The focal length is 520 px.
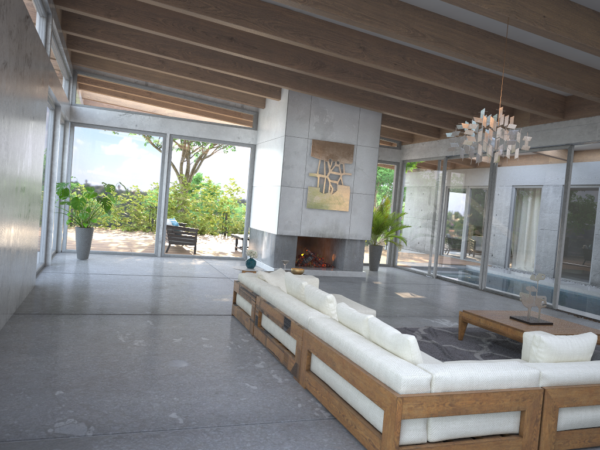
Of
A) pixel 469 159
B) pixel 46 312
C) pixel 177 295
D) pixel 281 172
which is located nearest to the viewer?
pixel 46 312

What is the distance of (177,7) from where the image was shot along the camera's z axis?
20.7ft

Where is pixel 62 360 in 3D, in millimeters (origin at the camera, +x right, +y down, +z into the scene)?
(-1861, 1058, 4069)

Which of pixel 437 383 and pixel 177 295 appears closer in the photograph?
pixel 437 383

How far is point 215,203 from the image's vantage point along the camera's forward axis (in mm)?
11759

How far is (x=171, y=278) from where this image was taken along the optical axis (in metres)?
8.56

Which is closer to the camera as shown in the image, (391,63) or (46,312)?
(46,312)

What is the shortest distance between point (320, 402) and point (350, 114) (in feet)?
25.3

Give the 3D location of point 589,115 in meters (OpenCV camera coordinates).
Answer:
(4.49, -1.70, 8.06)

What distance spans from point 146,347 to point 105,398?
1.19 metres

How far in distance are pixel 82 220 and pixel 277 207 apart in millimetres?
3682

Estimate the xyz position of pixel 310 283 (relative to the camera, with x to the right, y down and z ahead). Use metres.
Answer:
(0.12, 0.70, 6.24)

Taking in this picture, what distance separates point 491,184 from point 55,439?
9.27 meters

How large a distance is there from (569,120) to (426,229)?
436 cm

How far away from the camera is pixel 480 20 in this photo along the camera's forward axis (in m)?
6.20

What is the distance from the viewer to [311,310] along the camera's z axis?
163 inches

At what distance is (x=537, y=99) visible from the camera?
27.2 ft

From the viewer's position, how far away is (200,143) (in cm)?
1155

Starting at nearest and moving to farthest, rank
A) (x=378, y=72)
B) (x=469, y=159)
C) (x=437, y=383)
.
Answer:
(x=437, y=383)
(x=378, y=72)
(x=469, y=159)

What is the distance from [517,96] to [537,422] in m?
6.36

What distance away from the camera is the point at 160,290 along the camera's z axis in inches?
289

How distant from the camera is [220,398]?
356 centimetres

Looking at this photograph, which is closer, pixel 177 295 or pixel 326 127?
pixel 177 295
